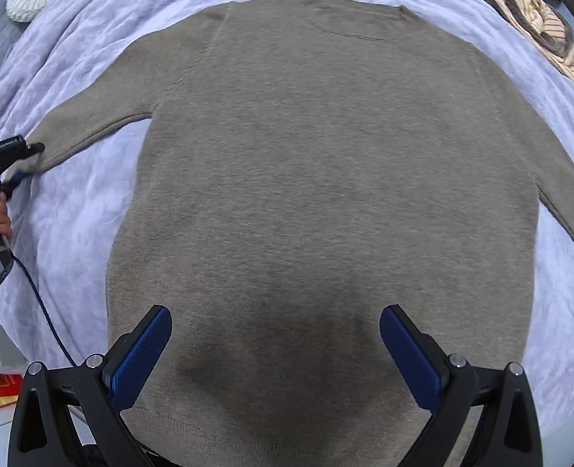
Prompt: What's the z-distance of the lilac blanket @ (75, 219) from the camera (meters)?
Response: approx. 0.198 m

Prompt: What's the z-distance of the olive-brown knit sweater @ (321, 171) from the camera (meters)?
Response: approx. 0.182 m

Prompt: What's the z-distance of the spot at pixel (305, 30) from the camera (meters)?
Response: approx. 0.207 m

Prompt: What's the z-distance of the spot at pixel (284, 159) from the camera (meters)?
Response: approx. 0.186 m

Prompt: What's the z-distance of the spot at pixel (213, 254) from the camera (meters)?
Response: approx. 0.175 m

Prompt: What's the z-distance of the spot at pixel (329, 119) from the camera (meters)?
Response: approx. 0.191 m

